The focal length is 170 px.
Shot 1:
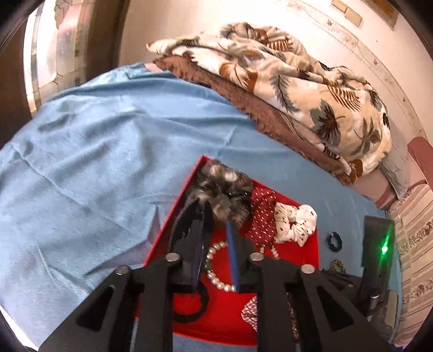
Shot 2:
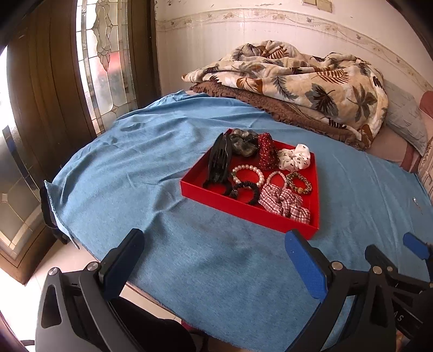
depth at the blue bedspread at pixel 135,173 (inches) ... 13
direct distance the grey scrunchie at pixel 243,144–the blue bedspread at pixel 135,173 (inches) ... 10
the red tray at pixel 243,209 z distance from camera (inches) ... 10
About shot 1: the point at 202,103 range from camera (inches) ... 16
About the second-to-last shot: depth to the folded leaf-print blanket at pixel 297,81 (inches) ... 15
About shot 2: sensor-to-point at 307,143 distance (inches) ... 18
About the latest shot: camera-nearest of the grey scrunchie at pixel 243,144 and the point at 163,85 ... grey scrunchie at pixel 243,144
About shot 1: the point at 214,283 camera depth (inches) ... 7
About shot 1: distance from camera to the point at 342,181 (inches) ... 19
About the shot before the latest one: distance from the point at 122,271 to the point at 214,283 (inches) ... 6
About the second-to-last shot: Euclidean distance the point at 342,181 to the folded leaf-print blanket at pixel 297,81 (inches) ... 15
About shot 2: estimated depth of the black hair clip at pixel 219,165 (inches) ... 13
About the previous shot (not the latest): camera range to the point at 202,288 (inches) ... 6
